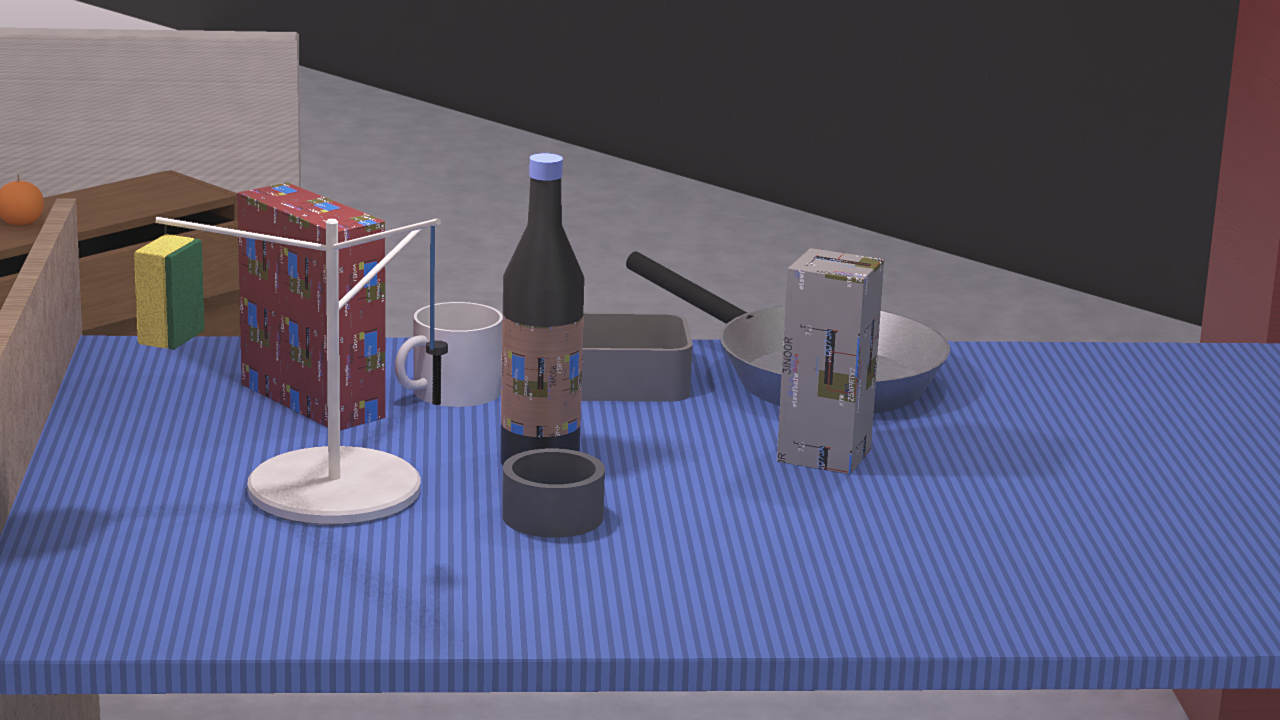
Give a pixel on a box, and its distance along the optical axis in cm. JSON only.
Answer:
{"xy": [829, 360], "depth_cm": 237.2}

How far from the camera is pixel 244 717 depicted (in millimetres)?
3270

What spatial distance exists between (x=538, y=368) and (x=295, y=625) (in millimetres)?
392

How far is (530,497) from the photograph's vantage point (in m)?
2.23

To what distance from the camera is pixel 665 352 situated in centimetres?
254.8

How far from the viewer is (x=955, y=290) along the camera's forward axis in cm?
500.9

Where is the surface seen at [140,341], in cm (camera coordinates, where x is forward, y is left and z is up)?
(219.3, 43.6, 1.6)

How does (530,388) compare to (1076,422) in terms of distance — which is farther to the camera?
(1076,422)

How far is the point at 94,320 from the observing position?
330.2 cm

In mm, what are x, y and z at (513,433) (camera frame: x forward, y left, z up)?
(2368, 119, -69)

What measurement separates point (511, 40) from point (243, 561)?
393.3 cm

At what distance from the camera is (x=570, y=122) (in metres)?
5.92

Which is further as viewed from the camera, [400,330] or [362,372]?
[400,330]

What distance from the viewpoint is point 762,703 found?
11.000 feet

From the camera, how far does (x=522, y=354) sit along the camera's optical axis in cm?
233.5

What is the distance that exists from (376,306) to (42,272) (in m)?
0.32

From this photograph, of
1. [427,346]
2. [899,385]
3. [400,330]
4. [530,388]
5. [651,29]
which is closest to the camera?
[427,346]

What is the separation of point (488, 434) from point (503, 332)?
15.4 cm
